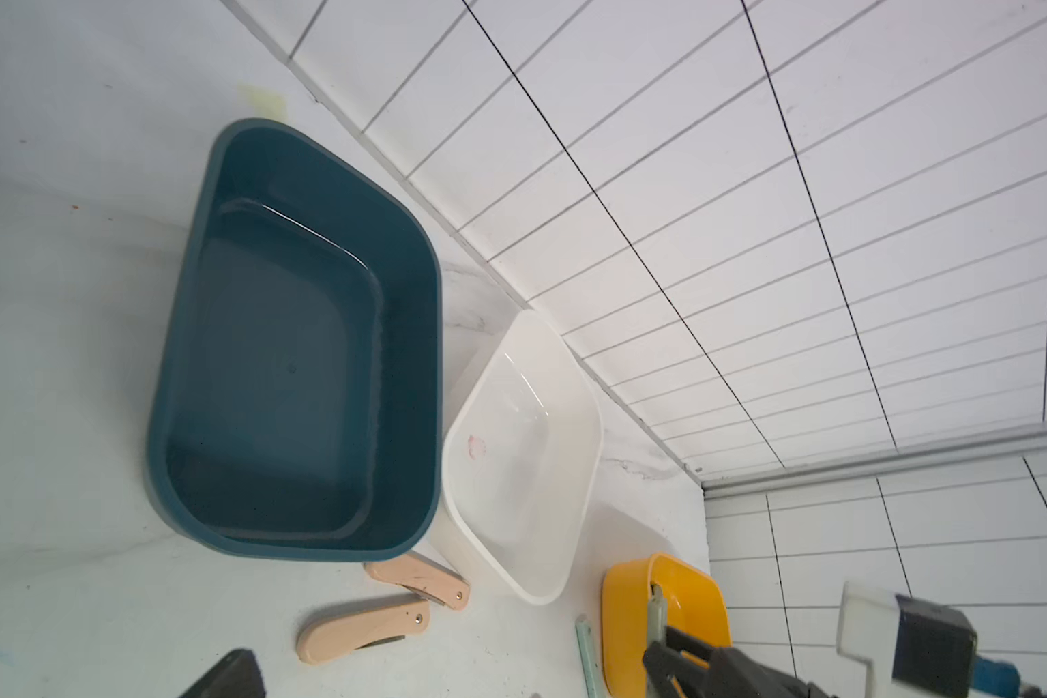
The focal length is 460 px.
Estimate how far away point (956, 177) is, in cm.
41.4
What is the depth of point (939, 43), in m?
0.342
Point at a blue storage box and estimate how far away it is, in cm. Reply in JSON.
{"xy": [293, 445], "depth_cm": 30.5}
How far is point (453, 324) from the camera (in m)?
0.460
